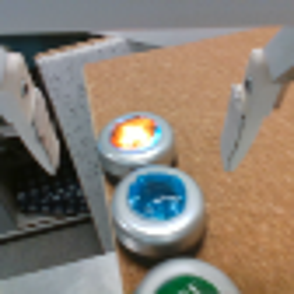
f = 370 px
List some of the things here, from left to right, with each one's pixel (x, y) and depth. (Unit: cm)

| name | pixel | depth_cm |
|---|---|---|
| round silver tin | [113, 159] | 30.4 |
| round silver tin | [141, 236] | 24.4 |
| round silver tin | [176, 274] | 22.1 |

